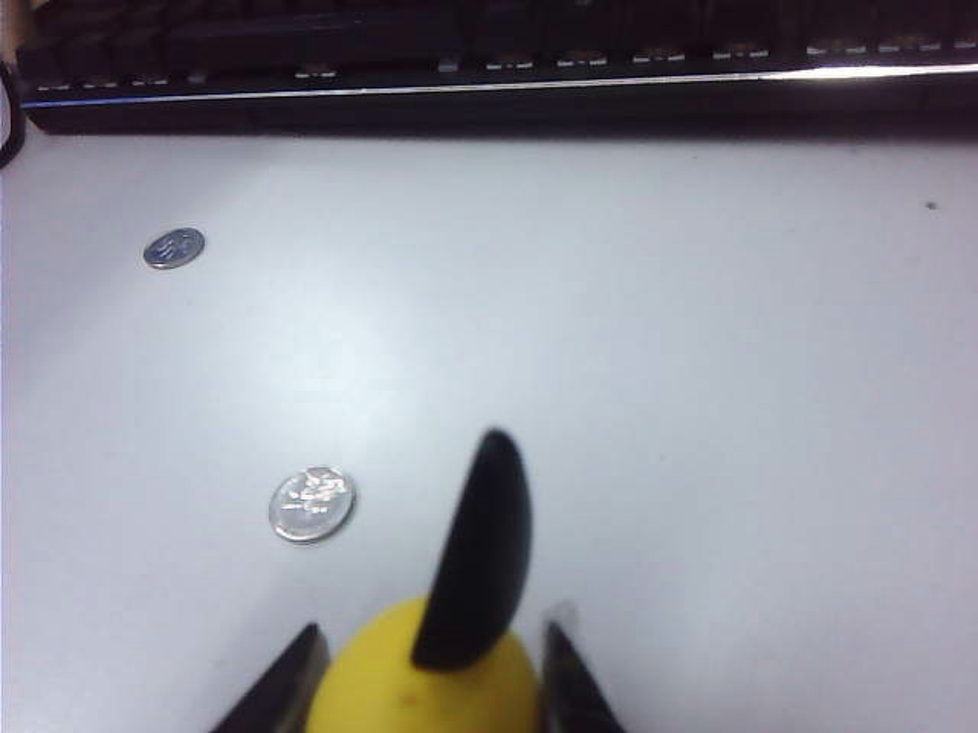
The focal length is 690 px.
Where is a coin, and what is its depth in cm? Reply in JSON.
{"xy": [310, 504], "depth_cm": 15.0}
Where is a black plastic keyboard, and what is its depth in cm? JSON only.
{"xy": [110, 64], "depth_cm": 25.9}
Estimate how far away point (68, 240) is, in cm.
23.2
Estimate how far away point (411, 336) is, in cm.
18.0
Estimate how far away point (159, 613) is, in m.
0.14
